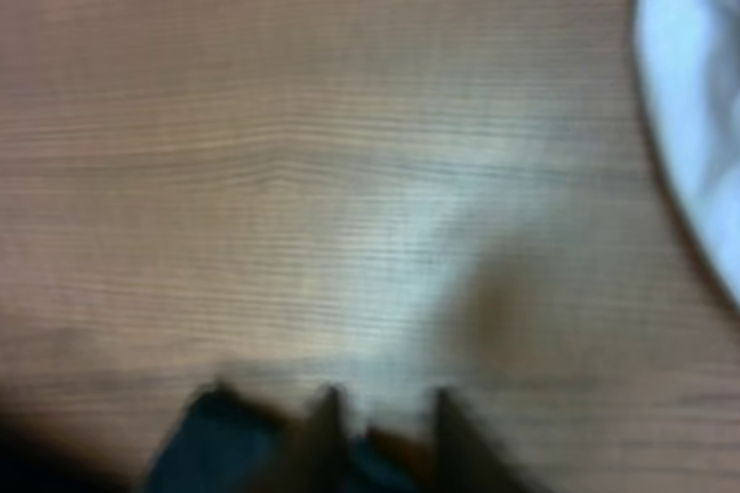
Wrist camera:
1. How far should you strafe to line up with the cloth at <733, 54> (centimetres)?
11.9 centimeters right
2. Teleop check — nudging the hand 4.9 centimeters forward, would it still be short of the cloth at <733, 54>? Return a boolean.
True
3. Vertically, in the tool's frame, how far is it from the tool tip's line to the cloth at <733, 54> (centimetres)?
6.8 centimeters up
